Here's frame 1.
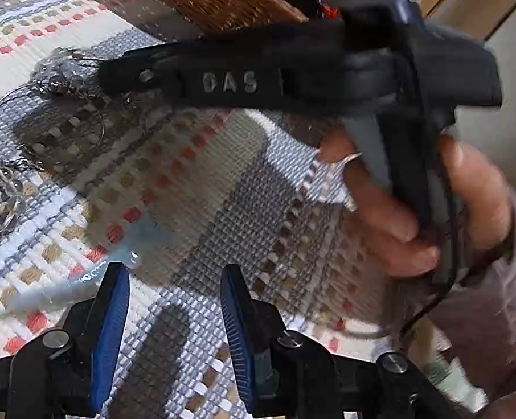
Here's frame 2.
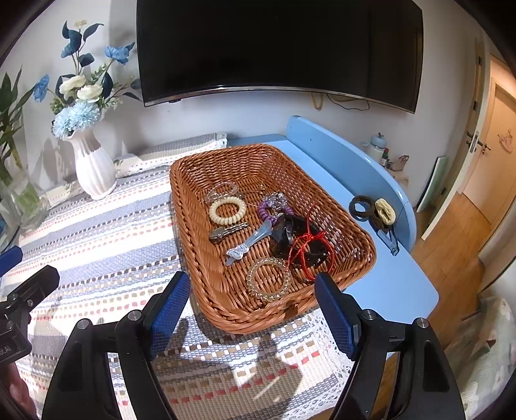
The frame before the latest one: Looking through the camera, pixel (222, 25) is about 24.2 centimeters away.
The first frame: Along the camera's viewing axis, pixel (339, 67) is 8.9 centimeters out.
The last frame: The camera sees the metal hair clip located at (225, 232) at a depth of 25.7 centimeters.
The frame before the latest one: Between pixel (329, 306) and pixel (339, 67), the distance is 14.0 centimeters.
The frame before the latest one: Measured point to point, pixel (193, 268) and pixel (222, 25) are 18.8 centimeters apart.
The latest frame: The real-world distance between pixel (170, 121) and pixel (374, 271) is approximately 54.4 centimeters.
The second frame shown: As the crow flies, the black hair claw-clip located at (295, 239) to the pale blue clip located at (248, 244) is 5.9 centimeters.
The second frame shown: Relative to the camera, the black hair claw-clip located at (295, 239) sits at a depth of 21.6 centimeters.
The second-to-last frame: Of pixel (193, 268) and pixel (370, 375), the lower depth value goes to pixel (370, 375).
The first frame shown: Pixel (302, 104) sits 9.8 centimeters from the camera.
